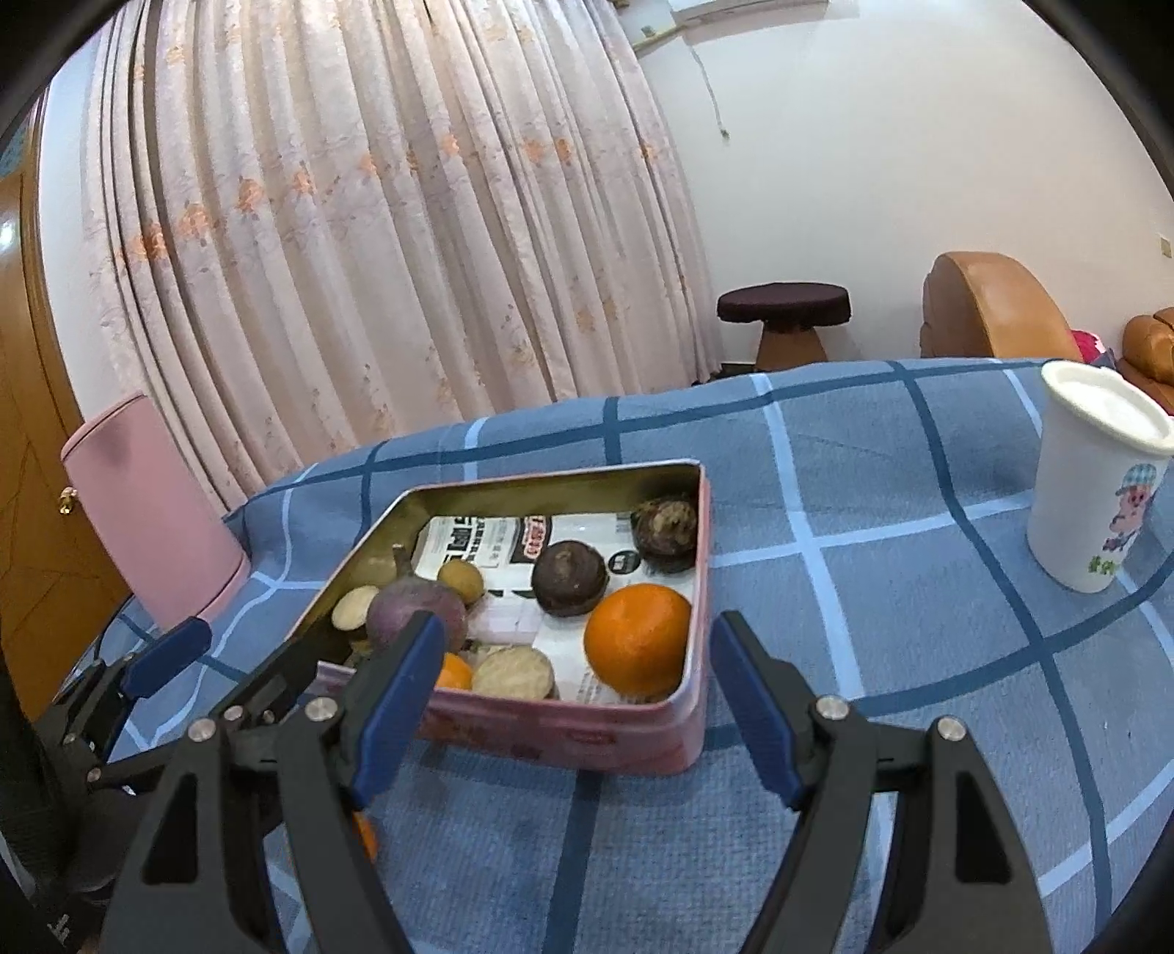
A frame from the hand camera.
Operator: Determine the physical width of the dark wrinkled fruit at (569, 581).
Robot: 3.8 cm.
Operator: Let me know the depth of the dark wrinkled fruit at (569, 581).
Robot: 21.9 cm.
